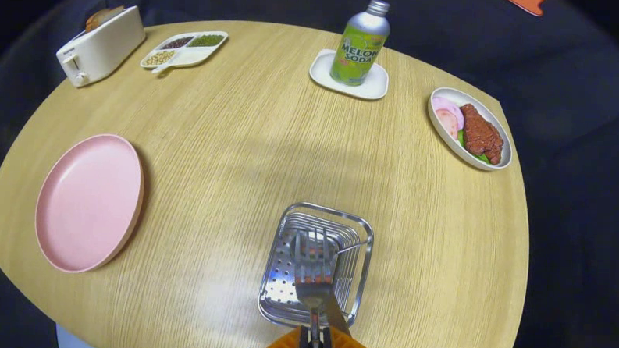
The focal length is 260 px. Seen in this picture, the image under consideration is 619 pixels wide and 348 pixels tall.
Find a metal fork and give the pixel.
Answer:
[314, 271]

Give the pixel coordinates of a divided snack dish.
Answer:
(183,51)

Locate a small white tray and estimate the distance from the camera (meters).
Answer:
[371,90], 0.417 meters

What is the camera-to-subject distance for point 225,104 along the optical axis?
36.2 cm

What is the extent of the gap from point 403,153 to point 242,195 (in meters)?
0.233

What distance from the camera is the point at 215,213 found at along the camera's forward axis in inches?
10.96

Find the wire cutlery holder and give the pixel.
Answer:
[279, 302]

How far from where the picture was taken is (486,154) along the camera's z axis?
37.8 cm

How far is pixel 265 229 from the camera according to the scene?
0.276 meters

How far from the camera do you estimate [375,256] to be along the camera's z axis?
0.900 ft

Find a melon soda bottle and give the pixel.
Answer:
(361, 44)

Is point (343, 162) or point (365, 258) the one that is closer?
point (365, 258)

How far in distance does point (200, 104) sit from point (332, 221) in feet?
0.914

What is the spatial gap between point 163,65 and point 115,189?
282mm

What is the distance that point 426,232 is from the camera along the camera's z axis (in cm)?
30.0

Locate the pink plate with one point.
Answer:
(89,201)

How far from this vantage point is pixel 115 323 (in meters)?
0.192

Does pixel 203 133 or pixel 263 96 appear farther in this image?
pixel 263 96

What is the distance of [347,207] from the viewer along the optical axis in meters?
0.302

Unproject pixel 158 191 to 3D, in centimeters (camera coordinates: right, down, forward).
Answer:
(-18.8, 1.6, 28.2)

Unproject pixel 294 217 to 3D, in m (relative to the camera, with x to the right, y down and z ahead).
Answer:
(-0.017, 0.055, 0.284)

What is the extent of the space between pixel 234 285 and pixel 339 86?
1.218ft

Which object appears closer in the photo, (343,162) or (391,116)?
(343,162)
